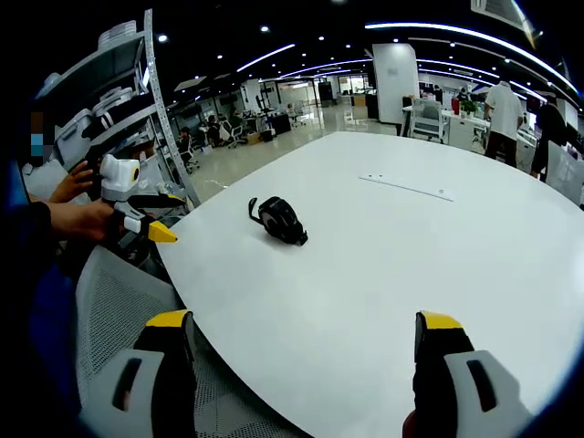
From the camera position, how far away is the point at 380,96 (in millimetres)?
4087

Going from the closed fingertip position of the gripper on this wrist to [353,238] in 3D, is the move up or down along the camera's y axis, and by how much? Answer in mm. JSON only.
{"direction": "up", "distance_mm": 32}

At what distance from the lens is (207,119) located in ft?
17.28

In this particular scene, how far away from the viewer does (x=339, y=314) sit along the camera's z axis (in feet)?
0.85

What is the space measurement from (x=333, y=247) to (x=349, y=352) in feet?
0.66

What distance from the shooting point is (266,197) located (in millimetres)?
581

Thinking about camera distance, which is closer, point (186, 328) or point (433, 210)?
point (186, 328)

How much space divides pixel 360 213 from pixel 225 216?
374mm

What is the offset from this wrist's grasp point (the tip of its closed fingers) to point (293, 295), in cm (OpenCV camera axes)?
(-1.5, 5.5, 17.5)

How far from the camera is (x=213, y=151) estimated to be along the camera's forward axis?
5.27 meters

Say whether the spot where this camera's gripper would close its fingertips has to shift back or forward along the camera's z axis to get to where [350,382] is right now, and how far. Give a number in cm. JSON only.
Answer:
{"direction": "forward", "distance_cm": 4.9}

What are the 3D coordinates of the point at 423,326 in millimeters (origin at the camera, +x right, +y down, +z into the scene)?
(62, 52, 73)

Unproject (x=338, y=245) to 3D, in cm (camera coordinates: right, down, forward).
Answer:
(7.5, 4.3, 36.8)

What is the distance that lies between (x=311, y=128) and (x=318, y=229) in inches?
206.54

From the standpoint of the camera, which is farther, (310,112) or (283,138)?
(310,112)

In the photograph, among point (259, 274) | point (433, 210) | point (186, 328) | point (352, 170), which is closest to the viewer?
point (186, 328)

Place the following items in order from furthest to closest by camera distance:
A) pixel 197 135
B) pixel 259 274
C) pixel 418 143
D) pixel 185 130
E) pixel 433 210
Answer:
pixel 197 135 → pixel 185 130 → pixel 418 143 → pixel 433 210 → pixel 259 274

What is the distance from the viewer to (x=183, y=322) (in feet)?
0.27

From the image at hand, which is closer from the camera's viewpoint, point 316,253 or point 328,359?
point 328,359

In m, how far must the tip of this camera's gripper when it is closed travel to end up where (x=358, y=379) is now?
0.16

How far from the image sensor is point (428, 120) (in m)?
2.00

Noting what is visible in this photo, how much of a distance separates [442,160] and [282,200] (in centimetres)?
68.9

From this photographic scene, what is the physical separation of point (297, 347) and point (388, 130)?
4.93m

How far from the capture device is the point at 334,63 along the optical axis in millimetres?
4764

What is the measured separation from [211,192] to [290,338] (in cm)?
303.6

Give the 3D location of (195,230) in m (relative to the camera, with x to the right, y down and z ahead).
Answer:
(-0.309, 0.020, 0.517)

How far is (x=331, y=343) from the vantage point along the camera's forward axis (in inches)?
8.86
